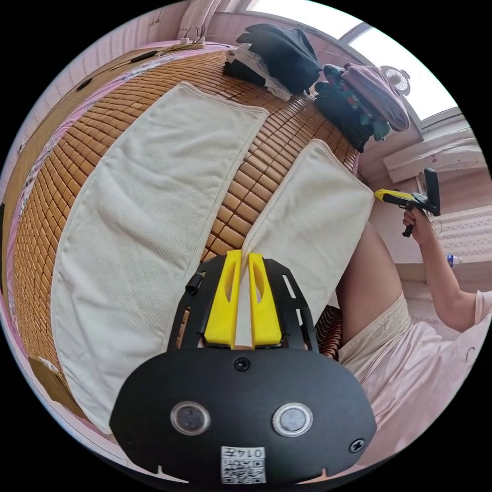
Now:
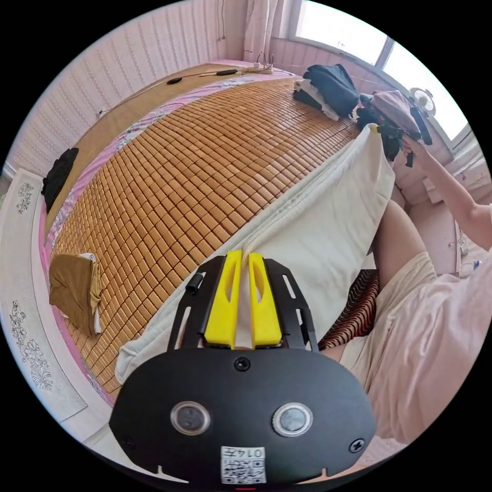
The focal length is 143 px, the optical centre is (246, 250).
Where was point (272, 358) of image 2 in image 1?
on the gripper
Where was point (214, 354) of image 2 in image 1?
on the gripper
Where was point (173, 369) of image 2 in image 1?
on the gripper
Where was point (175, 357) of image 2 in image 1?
on the gripper
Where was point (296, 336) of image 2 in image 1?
on the gripper
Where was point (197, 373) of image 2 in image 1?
on the gripper
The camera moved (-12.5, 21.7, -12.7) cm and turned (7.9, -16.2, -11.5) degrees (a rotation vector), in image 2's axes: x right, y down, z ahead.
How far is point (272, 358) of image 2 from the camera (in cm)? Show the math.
In image 1: it moves with the camera, so can't triangulate
Depth ≈ 4.7 cm
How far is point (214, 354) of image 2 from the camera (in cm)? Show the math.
In image 1: it moves with the camera, so can't triangulate
Depth ≈ 4.8 cm
